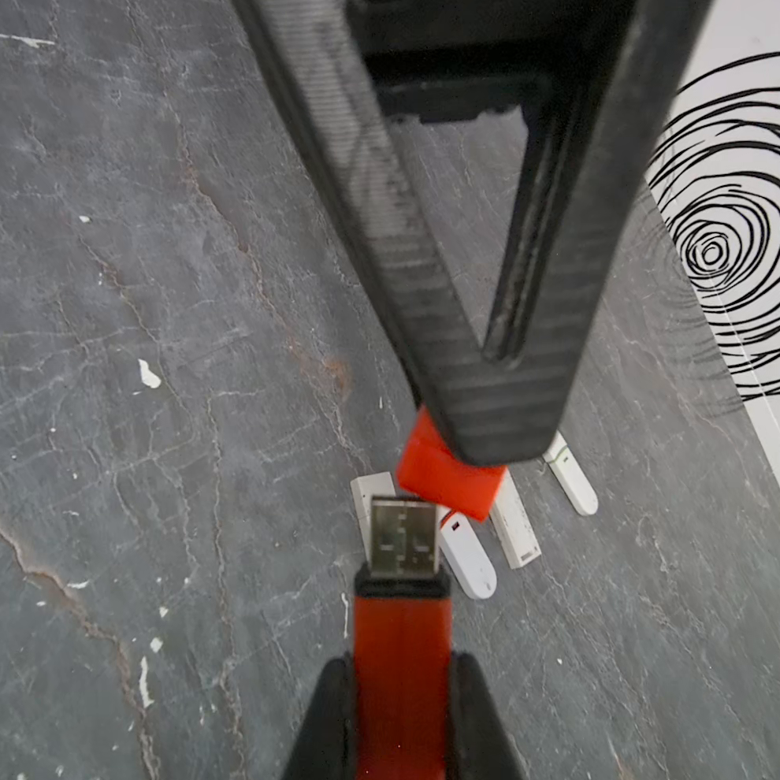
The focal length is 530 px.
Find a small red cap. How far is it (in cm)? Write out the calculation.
Position in the image: (462, 486)
Endpoints: (406, 445), (499, 486)
Size in the image = sqrt((499 - 406)^2 + (486 - 445)^2) = 102 px
True size ≈ 1.7 cm
Depth = focal length * true size / size in the image = 530 * 1.7 / 102 = 8.8 cm
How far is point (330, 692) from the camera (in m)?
0.080
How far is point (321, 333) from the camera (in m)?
0.255
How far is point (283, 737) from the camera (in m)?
0.184
